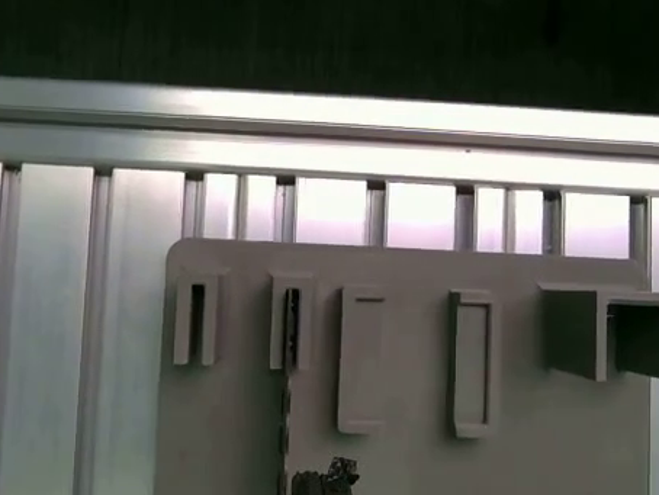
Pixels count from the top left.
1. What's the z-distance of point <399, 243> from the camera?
25.3 centimetres
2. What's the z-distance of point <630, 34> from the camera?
116.0 centimetres
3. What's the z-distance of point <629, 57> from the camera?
115.6 centimetres
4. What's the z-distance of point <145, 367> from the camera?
23.7 centimetres
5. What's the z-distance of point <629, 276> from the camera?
26.2 centimetres
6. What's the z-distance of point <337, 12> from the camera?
109.4 centimetres
